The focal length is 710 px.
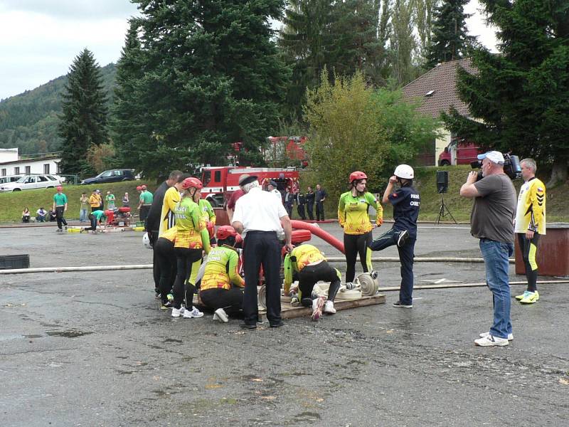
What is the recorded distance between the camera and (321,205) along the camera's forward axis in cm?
3662

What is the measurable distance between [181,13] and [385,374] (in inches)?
1581

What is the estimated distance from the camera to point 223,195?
38531 mm

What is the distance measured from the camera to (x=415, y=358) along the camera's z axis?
23.2 feet

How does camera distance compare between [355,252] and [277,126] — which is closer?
[355,252]

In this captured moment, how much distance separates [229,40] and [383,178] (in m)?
13.7

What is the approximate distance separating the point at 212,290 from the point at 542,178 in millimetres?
29688

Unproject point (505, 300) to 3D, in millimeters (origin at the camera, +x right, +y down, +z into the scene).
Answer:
(2367, 934, 7594)

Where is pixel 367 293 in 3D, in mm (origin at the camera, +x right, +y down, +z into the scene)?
(1219, 1177, 10422)

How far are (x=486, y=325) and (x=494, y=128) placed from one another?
26875mm

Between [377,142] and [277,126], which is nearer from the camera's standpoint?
[377,142]

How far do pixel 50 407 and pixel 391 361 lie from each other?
320cm

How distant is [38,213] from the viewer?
4369 centimetres

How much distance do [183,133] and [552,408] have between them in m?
42.0

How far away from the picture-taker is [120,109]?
4669 cm

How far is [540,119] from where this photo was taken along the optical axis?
31.5m

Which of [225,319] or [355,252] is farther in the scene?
[355,252]

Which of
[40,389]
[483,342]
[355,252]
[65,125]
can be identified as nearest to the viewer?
[40,389]

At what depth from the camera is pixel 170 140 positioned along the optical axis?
45.8m

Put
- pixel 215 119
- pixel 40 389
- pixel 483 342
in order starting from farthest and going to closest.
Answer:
1. pixel 215 119
2. pixel 483 342
3. pixel 40 389

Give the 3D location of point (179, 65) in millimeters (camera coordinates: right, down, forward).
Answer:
(-6523, -9177, 44062)

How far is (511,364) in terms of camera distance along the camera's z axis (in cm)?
676

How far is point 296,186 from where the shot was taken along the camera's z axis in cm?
4094
